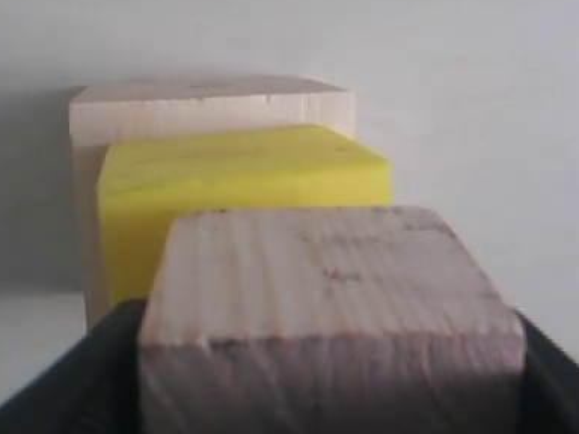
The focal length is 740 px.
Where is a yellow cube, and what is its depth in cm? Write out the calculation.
Location: (160, 180)
Edge pixels: (101, 227), (388, 163)
Span in pixels = √((388 - 101)² + (227 - 163)²) = 294 px
True span ≈ 6.0 cm
Distance from the camera = focal length · true span / span in pixels = 740 · 6.0 / 294 = 15.1 cm
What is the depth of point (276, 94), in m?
0.212
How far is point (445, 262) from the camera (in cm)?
11.0
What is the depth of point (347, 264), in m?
0.110
